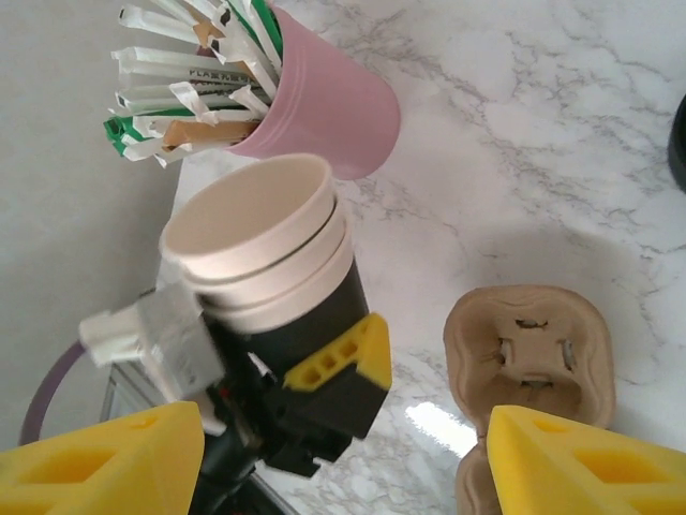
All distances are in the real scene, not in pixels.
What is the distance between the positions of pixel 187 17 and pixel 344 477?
428mm

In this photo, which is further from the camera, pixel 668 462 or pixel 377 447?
pixel 377 447

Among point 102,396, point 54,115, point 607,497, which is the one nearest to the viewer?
point 607,497

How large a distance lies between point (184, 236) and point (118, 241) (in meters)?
0.491

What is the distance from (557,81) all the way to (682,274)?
163 millimetres

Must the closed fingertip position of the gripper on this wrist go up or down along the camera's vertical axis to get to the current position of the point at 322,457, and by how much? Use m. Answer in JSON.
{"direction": "down", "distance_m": 0.075}

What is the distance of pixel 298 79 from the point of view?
282mm

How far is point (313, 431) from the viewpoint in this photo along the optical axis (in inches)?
8.76

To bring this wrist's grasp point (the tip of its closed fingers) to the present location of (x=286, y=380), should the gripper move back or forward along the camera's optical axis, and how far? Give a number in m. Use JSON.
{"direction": "forward", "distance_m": 0.123}

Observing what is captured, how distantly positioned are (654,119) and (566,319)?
0.486 feet

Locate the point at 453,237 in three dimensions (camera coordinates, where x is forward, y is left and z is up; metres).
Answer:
(0.366, -0.097, 0.020)

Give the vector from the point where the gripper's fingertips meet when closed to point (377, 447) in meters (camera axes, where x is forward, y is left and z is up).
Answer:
(0.317, -0.034, -0.146)

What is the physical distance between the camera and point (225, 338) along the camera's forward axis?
22.4cm

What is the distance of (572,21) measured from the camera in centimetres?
31.2

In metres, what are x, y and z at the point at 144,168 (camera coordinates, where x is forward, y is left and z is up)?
(0.612, 0.290, 0.134)

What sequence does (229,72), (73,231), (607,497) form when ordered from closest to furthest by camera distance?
1. (607,497)
2. (229,72)
3. (73,231)

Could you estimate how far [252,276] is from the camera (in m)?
0.192

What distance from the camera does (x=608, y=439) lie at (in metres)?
0.072

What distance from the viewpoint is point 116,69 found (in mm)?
534

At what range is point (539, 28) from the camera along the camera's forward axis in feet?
1.069

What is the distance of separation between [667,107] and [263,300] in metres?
0.294

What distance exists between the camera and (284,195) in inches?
7.96

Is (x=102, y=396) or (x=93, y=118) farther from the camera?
(x=102, y=396)

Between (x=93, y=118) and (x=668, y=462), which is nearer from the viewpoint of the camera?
(x=668, y=462)

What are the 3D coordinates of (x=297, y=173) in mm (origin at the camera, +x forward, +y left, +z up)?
(213, 23, 44)

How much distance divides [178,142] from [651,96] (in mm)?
311

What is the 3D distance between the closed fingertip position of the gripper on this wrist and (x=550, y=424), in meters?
0.041
